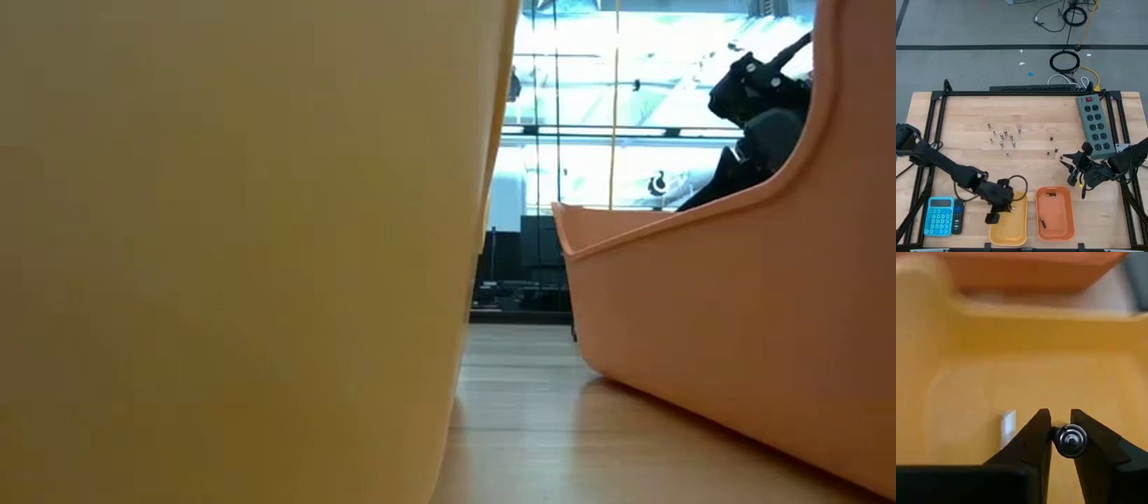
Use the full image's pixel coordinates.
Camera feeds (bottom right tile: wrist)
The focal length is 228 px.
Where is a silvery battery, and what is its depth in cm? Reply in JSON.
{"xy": [1070, 440], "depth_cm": 7.8}
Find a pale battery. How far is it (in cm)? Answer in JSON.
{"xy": [1007, 426], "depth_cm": 15.8}
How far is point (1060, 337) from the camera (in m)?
0.16
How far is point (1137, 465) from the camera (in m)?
0.06
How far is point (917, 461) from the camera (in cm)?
13.2
